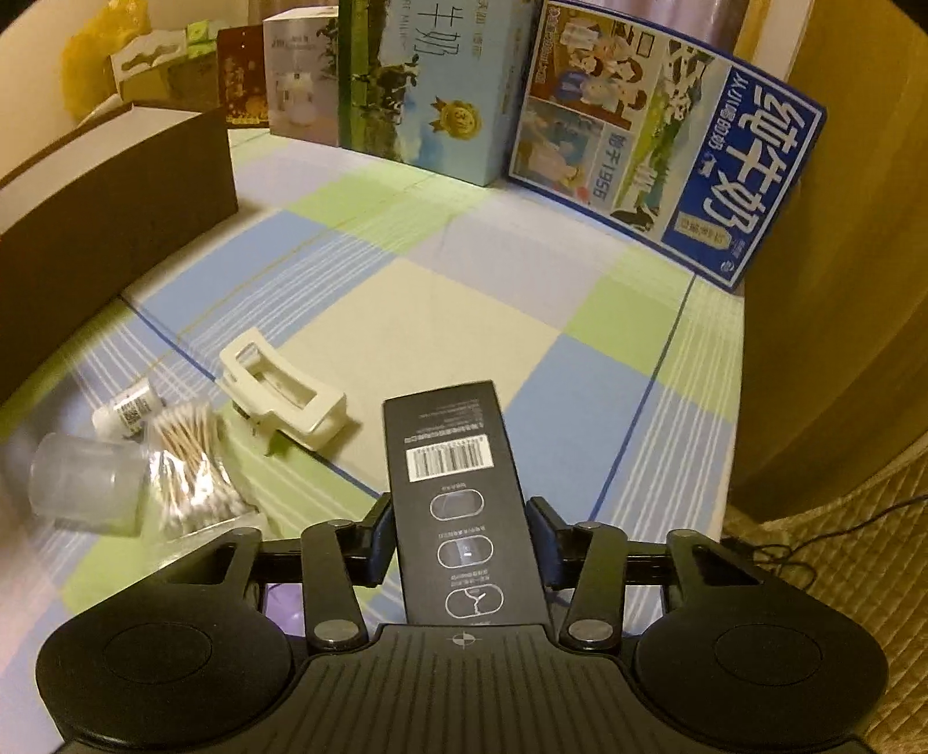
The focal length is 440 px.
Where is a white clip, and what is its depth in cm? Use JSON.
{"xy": [278, 396], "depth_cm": 22.4}
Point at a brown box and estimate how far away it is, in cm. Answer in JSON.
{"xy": [137, 181], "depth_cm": 24.2}
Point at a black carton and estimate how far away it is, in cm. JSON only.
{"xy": [468, 569], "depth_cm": 11.2}
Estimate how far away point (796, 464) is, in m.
0.587
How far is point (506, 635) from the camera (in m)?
0.058
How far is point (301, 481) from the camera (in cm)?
21.9
